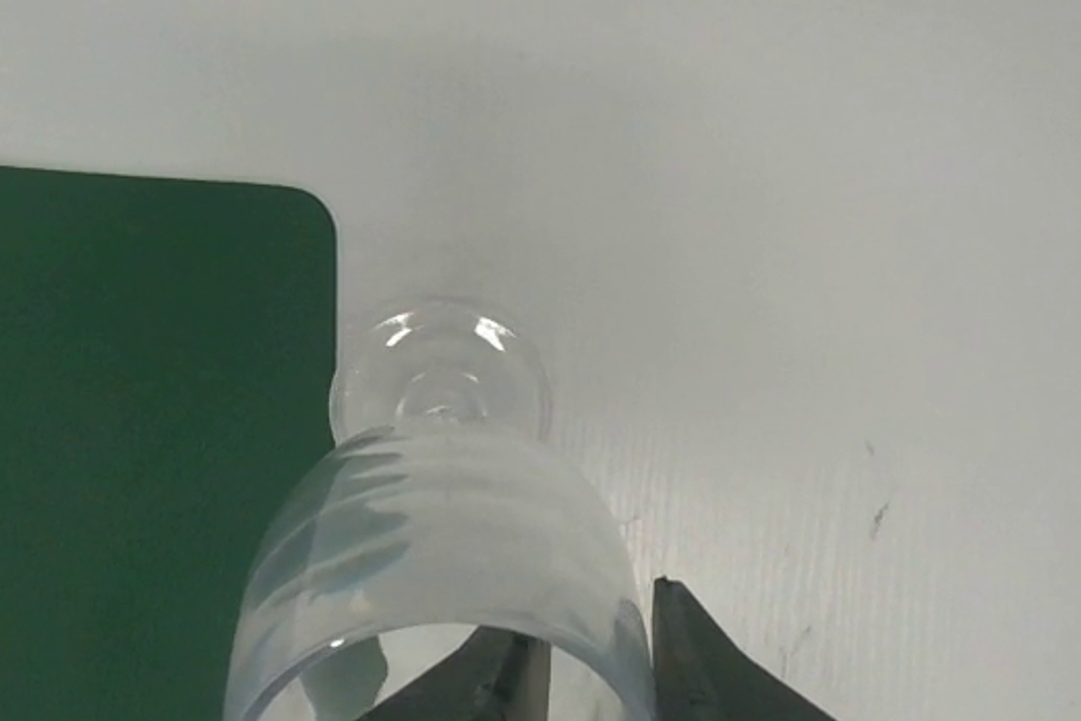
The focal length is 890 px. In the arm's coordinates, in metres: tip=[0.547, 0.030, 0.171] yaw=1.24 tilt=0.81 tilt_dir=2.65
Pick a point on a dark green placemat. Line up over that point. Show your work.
Dark green placemat: at (30, 340)
Spot straight below the gripper: (520, 500)
Error right in the picture ≈ -0.147 m
Error up in the picture ≈ 0.051 m
Picture right, in the arm's axes = (cos(yaw), sin(yaw)) = (cos(1.24), sin(1.24)) = (0.325, 0.946)
Picture up, in the arm's axes = (-sin(yaw), cos(yaw)) = (-0.946, 0.325)
Move = error right × picture right + error up × picture up = -0.147 × (0.325, 0.946) + 0.051 × (-0.946, 0.325) = (-0.096, -0.122) m
New position = tip + move = (0.547, 0.030) + (-0.096, -0.122) = (0.451, -0.092) m
Distance to move = √((-0.096)² + (-0.122)²) = 0.155 m
Lined up already (within 0.02 m)? 0.155 ≥ 0.02, so no
